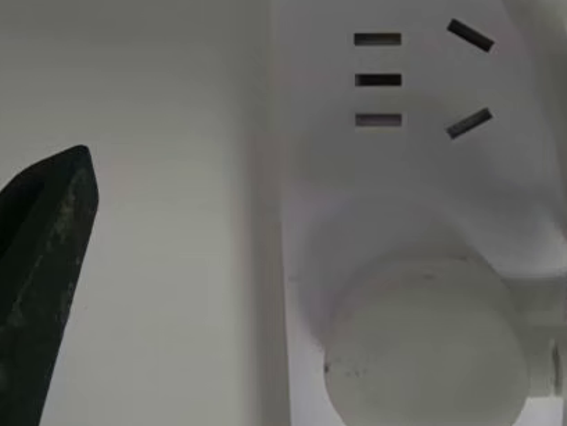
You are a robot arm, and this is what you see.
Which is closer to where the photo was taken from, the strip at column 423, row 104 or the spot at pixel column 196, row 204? the strip at column 423, row 104
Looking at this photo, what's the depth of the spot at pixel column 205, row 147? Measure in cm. 18.3 cm
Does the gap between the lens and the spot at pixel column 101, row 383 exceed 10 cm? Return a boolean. true
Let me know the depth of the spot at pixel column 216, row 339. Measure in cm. 19.8 cm
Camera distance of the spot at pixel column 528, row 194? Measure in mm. 150 mm
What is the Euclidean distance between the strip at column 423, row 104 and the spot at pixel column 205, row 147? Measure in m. 0.052 m
